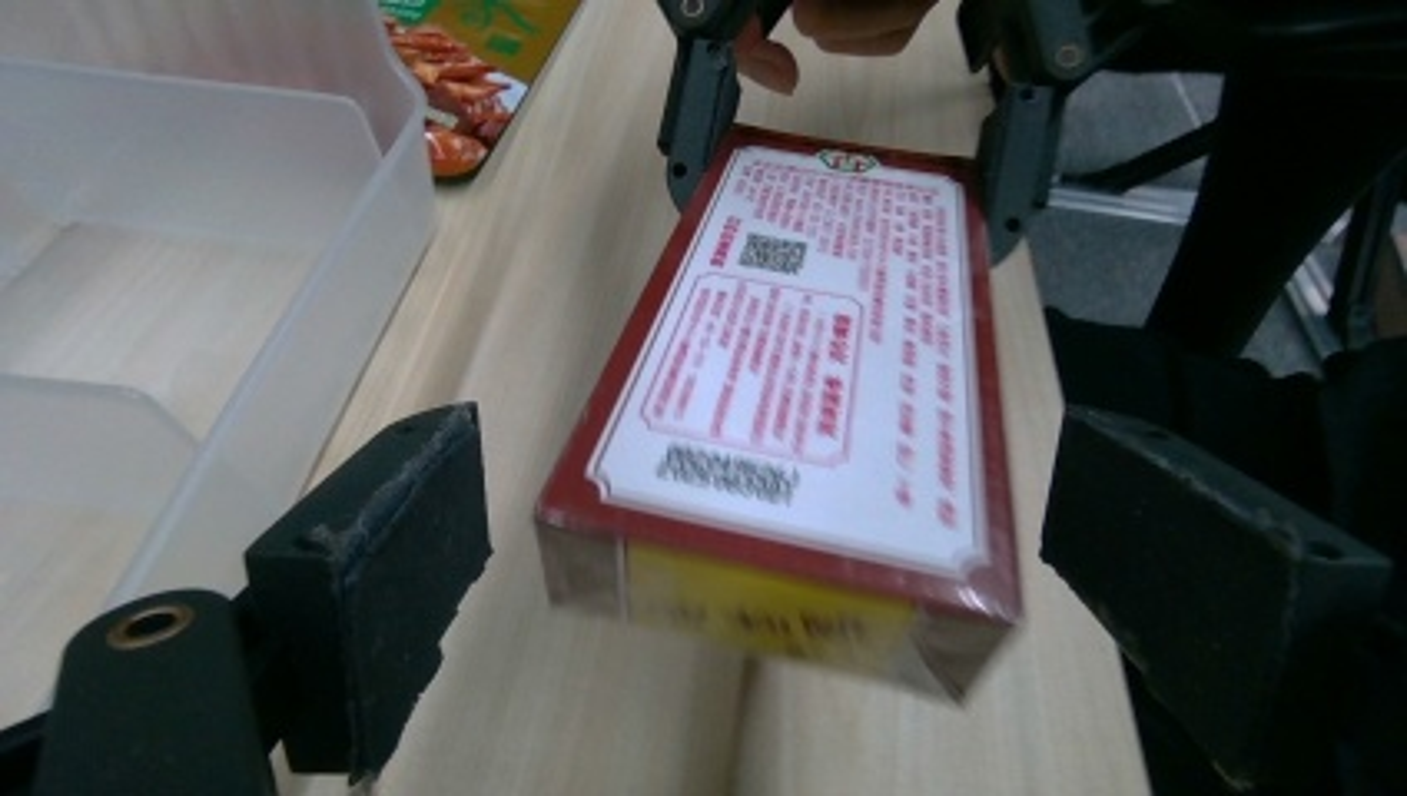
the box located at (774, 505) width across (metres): 0.059
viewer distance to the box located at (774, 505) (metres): 0.094
